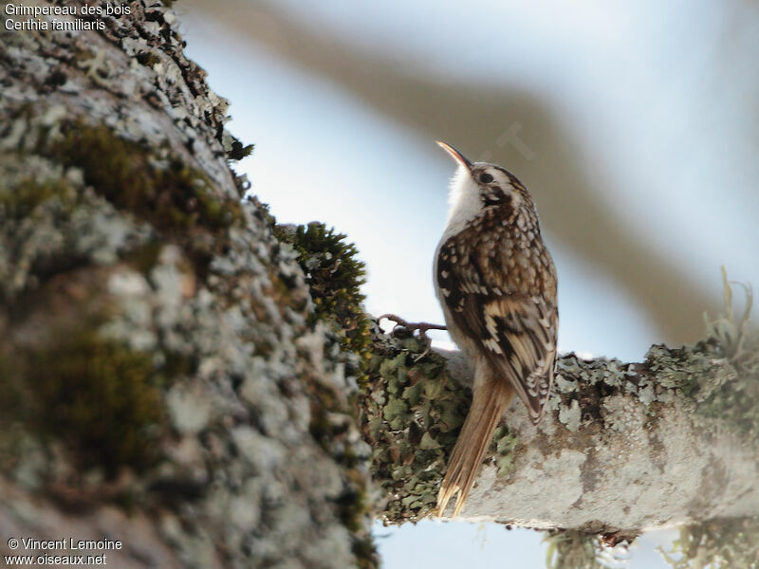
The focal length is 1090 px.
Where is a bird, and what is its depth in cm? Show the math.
Pixel: (493, 305)
Edges: (453, 516), (496, 166)
Size in pixels = sqrt((496 - 453)^2 + (516 - 166)^2) = 353 px
Real size: about 11.3 cm
Distance from the camera = focal length * real size / size in pixels = 1090 * 11.3 / 353 = 34.9 cm
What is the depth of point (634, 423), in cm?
30.9
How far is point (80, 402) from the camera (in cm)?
19.1
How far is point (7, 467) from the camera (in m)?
0.19
